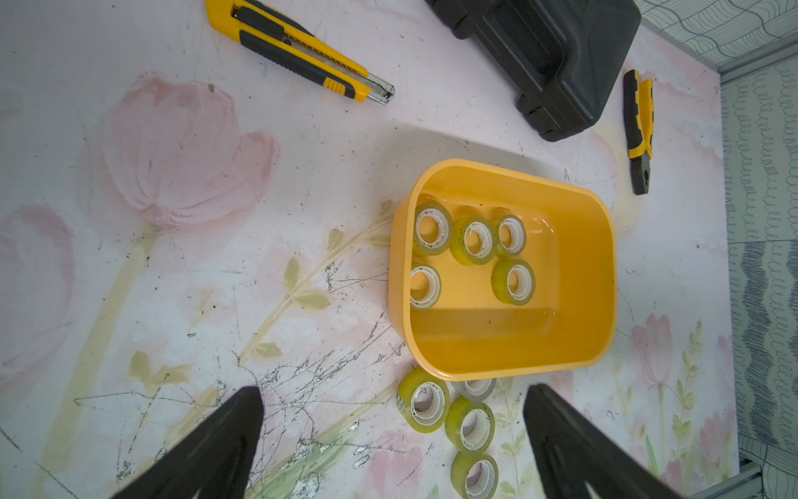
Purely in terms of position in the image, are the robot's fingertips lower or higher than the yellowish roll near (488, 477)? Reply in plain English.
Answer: The robot's fingertips are higher in the image.
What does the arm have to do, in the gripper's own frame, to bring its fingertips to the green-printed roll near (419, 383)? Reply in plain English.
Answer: You'd move 0.9 inches to the right, 5.2 inches down and 4.3 inches forward.
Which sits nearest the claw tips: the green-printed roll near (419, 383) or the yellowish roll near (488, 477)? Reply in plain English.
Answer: Nearer: the green-printed roll
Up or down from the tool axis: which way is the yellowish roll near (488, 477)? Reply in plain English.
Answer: To aim directly at the yellowish roll near (488, 477), the end effector must shift, in its own frame, down.
